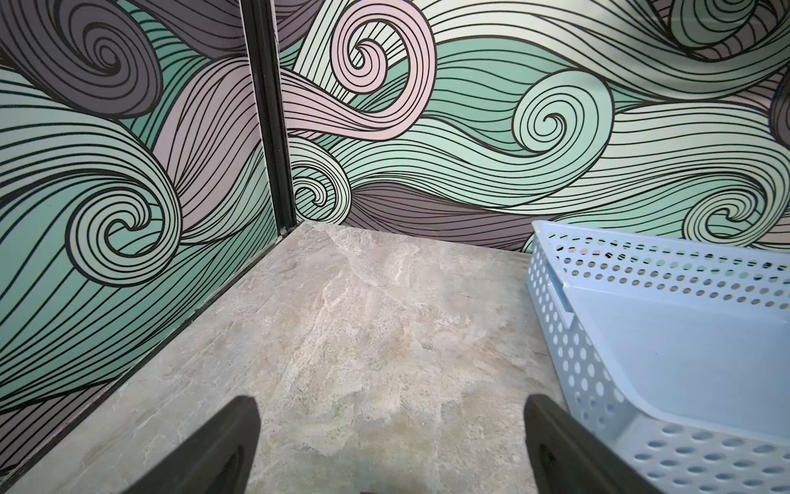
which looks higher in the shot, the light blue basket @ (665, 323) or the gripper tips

The light blue basket @ (665, 323) is higher in the shot.

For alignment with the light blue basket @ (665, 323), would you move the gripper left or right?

I'm going with right.

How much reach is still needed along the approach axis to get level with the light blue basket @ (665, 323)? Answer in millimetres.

Roughly 197 millimeters ahead of the tips.

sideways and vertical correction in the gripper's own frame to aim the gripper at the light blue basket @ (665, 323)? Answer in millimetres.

Go 331 millimeters right and 134 millimeters down.

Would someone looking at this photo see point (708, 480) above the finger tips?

No.

